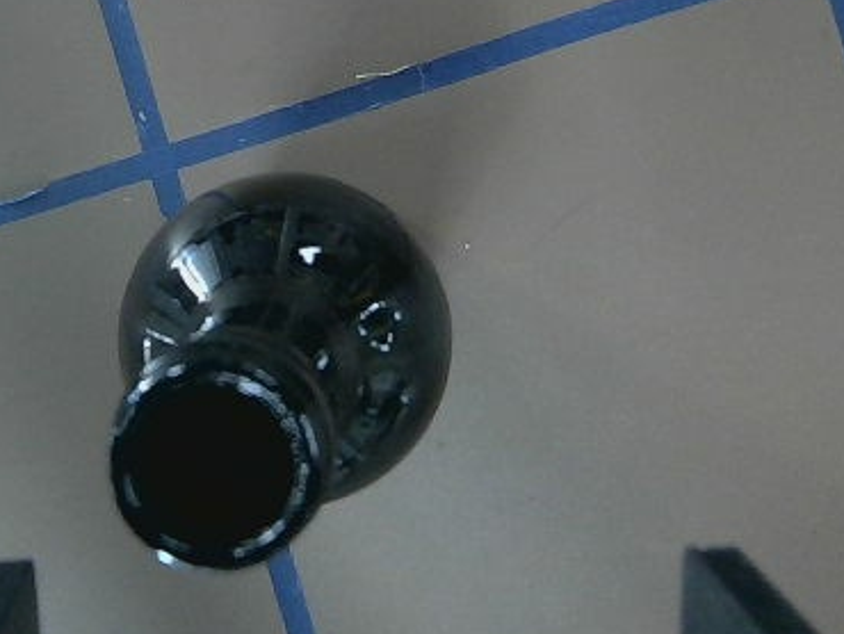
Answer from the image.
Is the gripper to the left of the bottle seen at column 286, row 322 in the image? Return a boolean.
False
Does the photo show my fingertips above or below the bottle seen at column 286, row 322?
In the photo, the fingertips are below the bottle seen at column 286, row 322.
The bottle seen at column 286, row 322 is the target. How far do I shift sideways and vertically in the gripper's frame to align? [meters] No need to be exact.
Go 0.01 meters left and 0.03 meters up.
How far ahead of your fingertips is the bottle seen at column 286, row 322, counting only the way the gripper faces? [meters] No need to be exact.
That'd be 0.04 meters.
